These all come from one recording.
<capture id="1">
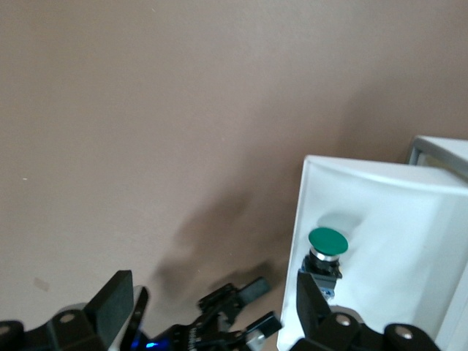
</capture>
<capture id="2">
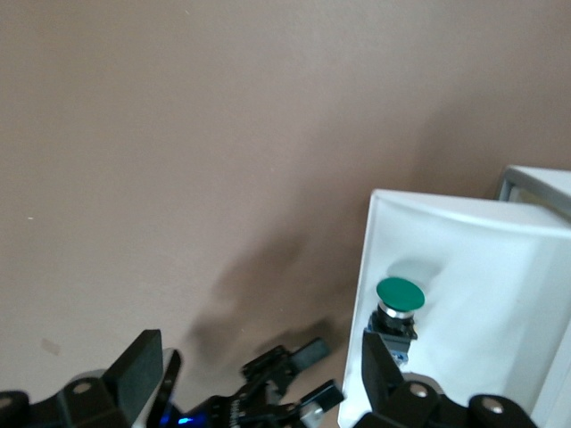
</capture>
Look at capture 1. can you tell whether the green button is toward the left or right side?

right

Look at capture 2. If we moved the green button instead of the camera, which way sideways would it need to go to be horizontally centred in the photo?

left

